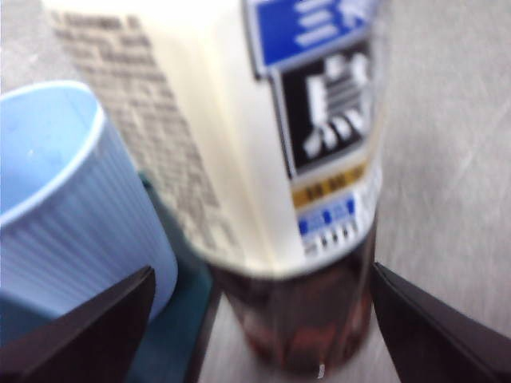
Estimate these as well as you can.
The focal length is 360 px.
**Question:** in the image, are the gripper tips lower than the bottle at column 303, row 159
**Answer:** Yes.

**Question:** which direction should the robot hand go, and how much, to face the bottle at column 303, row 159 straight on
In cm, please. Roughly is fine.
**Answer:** About 1 cm right and 5 cm up.

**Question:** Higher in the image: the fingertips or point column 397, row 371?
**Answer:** In the image, the fingertips appear higher than point column 397, row 371.

